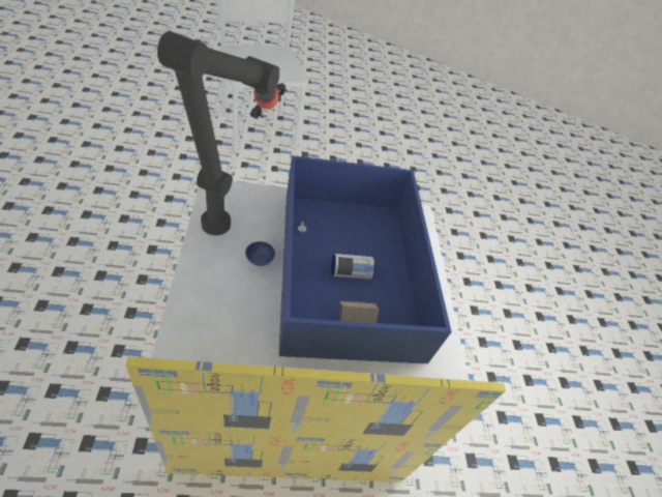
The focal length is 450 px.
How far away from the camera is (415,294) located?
130.4 cm

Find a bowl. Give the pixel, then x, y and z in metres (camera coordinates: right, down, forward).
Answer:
(260, 253), at (-0.212, 0.014, 1.332)

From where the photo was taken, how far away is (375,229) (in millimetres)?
1483

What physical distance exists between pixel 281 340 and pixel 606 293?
7.052 ft

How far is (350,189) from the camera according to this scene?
149.6 centimetres

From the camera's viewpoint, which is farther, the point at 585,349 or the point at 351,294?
the point at 585,349

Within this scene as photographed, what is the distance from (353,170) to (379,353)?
60.0 centimetres

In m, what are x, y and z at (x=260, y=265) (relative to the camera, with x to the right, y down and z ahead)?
(-0.204, 0.049, 1.278)

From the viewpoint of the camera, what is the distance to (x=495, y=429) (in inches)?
72.28

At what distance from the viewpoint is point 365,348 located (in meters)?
1.11

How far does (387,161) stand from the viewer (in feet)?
9.50

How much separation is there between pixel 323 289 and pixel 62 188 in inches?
67.55

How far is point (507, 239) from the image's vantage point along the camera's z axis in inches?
102.45

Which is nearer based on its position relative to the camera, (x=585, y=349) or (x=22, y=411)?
(x=22, y=411)

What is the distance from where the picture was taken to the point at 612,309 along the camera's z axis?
2.39 m

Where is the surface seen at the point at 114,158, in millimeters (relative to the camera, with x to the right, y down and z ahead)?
(-1203, -497, 2471)

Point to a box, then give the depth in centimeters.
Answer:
(358,312), 118.1 centimeters

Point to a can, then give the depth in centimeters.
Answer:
[353,266], 128.5 centimeters

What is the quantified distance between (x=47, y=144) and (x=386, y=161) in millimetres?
1974

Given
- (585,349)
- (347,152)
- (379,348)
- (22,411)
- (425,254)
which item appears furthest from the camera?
(347,152)
